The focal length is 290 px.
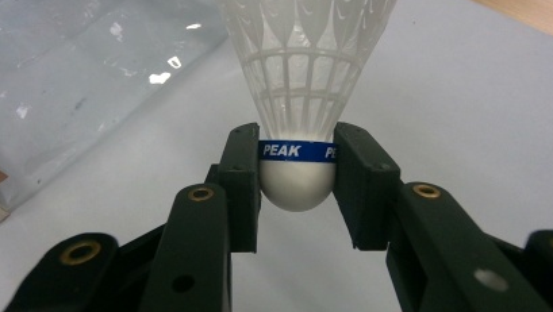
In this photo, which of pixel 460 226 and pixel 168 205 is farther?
pixel 168 205

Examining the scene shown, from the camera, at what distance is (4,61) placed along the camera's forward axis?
247mm

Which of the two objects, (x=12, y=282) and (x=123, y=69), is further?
(x=123, y=69)

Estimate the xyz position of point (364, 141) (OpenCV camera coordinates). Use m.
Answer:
(0.027, -0.005, 0.090)

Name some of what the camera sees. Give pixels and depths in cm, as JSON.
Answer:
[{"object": "white shuttlecock", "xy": [296, 93], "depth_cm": 8.7}]

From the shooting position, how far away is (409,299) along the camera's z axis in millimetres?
66

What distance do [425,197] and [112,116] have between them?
0.222 meters

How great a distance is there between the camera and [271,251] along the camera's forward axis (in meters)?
0.179

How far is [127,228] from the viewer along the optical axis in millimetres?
187

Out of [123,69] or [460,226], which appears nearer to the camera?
[460,226]

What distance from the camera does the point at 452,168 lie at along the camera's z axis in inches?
7.65

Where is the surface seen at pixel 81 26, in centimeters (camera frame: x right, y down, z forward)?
(-17.3, -11.5, 25.7)

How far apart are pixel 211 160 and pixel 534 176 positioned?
21.3 centimetres

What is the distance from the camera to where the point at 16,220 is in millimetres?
192

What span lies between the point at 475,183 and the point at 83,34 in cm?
32.9

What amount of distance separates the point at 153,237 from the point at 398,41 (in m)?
0.239

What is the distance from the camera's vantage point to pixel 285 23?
76mm

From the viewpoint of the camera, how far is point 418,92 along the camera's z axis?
0.217 metres
